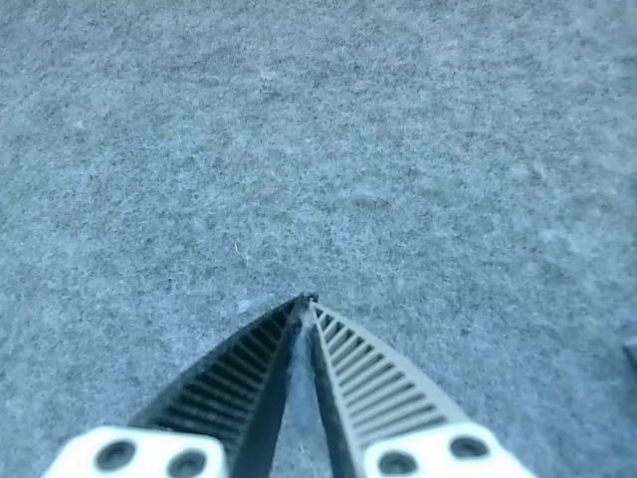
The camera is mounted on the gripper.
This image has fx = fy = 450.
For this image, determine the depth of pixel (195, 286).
~17.2 cm.
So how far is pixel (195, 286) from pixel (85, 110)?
~10.8 cm.
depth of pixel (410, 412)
~8.6 cm.
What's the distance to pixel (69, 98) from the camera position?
~21.6 cm.
